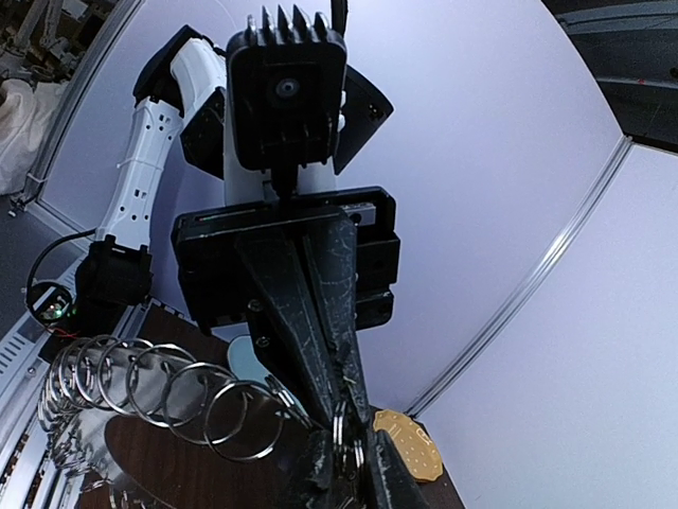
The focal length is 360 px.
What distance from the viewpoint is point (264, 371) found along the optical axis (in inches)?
24.00

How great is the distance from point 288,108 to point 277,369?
0.318 feet

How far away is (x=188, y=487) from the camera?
0.324 metres

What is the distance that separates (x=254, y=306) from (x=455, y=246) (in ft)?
2.161

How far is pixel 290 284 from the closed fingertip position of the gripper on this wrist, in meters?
0.054

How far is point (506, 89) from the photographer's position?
2.033 feet

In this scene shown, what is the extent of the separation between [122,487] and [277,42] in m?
0.409

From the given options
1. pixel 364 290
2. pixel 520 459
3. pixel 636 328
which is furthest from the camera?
pixel 520 459

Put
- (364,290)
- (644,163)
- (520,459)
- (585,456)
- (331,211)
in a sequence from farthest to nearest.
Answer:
(644,163) → (520,459) → (585,456) → (364,290) → (331,211)

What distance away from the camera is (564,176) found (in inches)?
28.71

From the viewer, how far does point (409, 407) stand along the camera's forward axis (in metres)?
0.901

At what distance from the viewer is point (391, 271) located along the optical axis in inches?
6.81

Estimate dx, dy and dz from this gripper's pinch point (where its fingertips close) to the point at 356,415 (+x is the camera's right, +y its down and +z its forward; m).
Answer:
(0.002, -0.009, 0.002)

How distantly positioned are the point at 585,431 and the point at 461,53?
2.460ft

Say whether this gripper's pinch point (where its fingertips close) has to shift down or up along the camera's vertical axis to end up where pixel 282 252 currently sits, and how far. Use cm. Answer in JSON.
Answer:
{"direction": "up", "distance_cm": 5.4}

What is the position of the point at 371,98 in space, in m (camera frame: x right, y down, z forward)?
(0.016, -0.090, 0.198)

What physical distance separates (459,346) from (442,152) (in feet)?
1.592

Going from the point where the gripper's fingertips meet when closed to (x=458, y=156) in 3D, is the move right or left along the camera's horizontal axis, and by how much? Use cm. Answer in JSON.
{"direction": "right", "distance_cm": 22.0}

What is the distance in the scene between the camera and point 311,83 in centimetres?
9.7

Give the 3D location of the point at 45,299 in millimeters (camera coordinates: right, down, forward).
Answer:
(-418, 67, 380)

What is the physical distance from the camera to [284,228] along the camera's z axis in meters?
0.135

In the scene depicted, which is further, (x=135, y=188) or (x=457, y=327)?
(x=457, y=327)

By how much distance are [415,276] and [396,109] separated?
13.36 inches

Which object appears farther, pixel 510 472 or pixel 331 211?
pixel 510 472

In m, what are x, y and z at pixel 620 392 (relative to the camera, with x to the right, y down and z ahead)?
(0.520, 0.266, 0.501)

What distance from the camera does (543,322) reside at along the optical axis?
737mm

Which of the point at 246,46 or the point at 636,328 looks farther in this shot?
the point at 636,328
